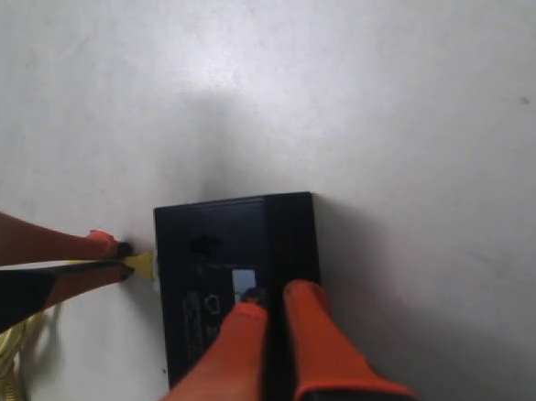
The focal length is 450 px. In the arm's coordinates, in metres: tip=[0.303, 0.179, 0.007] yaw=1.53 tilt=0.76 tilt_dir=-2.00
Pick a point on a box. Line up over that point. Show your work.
Box: at (211, 261)
Going straight down, the gripper lands at: (329, 306)
Error right in the picture ≈ -0.021 m
Error up in the picture ≈ 0.015 m
Picture right, in the arm's axes = (cos(yaw), sin(yaw)) = (cos(1.53), sin(1.53)) = (0.041, 0.999)
Picture up, in the arm's axes = (-sin(yaw), cos(yaw)) = (-0.999, 0.041)
Move = error right × picture right + error up × picture up = -0.021 × (0.041, 0.999) + 0.015 × (-0.999, 0.041) = (-0.016, -0.020) m
Goal = tip + move = (0.303, 0.179) + (-0.016, -0.020) = (0.287, 0.159) m
Distance to move = √((-0.016)² + (-0.020)²) = 0.026 m
Already lined up (within 0.02 m)? 0.026 ≥ 0.02, so no
